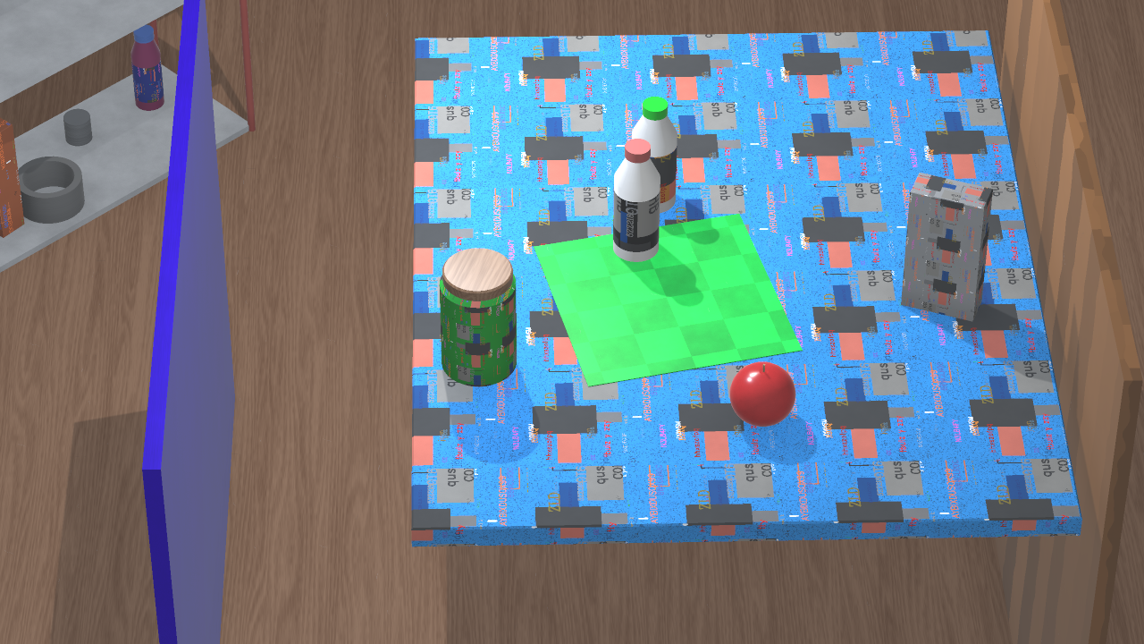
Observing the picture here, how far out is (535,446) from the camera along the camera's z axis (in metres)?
4.10

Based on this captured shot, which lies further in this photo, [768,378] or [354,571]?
[354,571]

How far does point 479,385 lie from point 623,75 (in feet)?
2.03

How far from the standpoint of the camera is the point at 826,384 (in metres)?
4.18

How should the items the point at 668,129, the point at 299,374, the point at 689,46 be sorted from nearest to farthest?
the point at 668,129 < the point at 689,46 < the point at 299,374

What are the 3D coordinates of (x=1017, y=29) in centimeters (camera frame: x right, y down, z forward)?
(55.8, -36.7, 460.8)

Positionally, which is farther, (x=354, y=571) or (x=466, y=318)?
(x=354, y=571)

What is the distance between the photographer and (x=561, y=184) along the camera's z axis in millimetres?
4458

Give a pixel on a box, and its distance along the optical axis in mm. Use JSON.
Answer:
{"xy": [946, 246], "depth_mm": 4211}

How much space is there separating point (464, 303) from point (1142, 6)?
2036mm

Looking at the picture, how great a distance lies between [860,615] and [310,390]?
85.6cm

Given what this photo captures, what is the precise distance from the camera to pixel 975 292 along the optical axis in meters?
4.24

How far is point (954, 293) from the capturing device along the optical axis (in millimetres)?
4251

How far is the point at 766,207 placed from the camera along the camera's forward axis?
4.43m

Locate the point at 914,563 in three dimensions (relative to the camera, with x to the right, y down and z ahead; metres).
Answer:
(0.452, 0.317, 4.848)

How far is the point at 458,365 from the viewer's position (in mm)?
4158

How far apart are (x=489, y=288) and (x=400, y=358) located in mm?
1078

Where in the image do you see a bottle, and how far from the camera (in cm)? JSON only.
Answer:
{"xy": [636, 204], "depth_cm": 428.9}

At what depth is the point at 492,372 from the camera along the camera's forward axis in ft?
13.65
